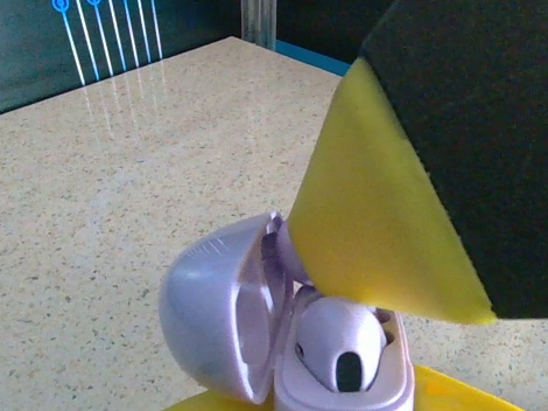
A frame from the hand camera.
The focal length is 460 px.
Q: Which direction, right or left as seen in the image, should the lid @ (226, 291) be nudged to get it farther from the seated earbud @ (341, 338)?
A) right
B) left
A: B)
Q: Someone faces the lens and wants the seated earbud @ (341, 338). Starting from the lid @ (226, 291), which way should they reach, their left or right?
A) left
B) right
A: A)
